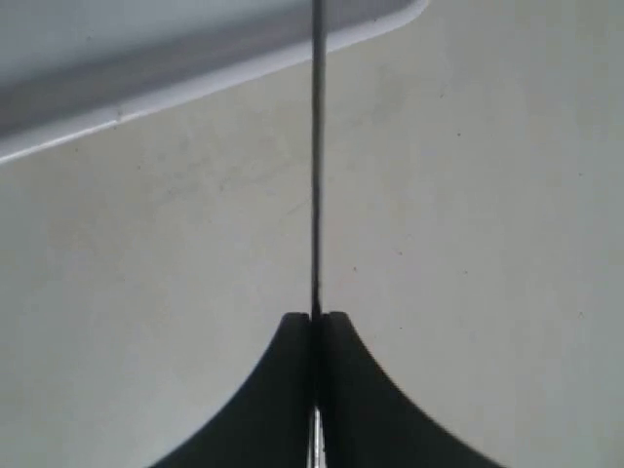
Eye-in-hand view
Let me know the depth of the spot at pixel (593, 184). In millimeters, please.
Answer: 313
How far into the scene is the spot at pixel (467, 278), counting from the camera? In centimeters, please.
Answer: 26.9
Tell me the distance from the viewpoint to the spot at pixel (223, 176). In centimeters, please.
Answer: 18.2
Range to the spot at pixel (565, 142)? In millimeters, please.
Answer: 287
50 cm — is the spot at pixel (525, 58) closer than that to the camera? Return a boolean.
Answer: true
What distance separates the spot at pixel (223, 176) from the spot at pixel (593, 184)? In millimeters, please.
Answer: 252
